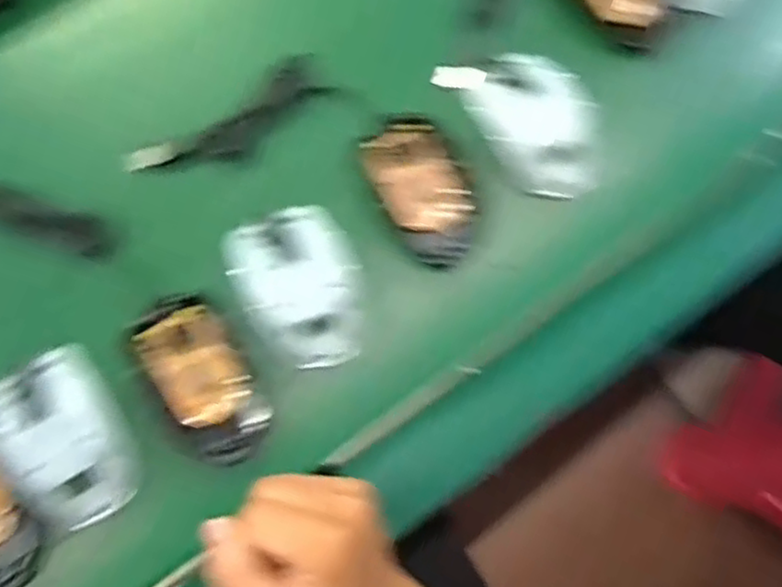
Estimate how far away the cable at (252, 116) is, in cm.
46.0
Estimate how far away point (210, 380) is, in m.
0.405
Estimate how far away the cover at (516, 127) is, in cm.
47.5
